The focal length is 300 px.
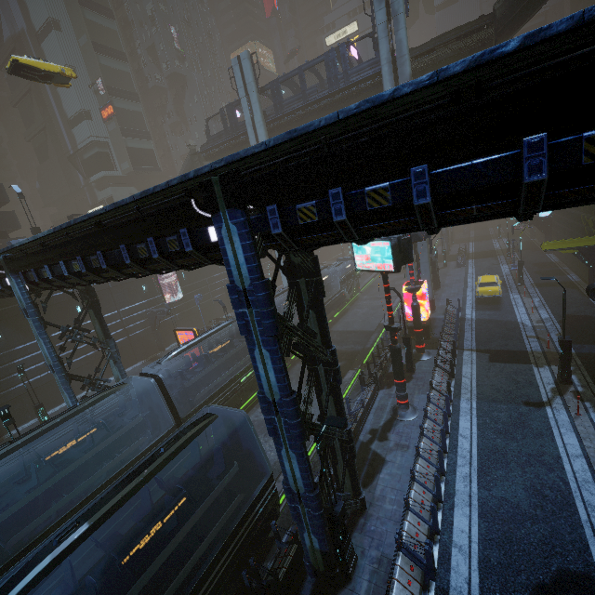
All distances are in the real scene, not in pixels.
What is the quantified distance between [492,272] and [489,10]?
71227 mm

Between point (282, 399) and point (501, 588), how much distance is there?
8.21 m

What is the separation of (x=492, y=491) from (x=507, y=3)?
29932mm

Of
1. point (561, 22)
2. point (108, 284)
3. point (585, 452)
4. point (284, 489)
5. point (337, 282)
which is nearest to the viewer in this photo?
point (561, 22)

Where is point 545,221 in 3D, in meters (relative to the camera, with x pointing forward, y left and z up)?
(37.12, -30.92, 9.46)

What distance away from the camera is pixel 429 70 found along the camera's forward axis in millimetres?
24438

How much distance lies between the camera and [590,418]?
1294cm

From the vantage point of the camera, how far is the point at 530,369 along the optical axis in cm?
1691

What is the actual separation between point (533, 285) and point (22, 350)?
1782 inches

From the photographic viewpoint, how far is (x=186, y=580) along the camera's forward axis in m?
8.52

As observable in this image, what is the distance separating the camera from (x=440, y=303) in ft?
96.8

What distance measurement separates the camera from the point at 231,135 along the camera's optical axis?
109 ft

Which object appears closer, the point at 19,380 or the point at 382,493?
the point at 382,493

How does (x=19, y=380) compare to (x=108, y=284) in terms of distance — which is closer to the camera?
(x=19, y=380)

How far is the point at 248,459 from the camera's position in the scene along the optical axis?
449 inches

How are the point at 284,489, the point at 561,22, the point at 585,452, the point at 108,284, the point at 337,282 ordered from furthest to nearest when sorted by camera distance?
the point at 337,282 → the point at 108,284 → the point at 585,452 → the point at 284,489 → the point at 561,22

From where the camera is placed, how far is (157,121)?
65500 millimetres

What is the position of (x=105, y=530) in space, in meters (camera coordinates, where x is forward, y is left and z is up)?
(12.48, 8.05, -9.77)

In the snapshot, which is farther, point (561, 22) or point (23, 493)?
point (23, 493)

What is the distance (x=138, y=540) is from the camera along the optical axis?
7.06m

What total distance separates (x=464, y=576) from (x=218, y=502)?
8136 millimetres

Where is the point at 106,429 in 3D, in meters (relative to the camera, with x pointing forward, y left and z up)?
(13.25, 8.51, -5.86)

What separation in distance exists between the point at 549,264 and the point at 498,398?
27669 mm
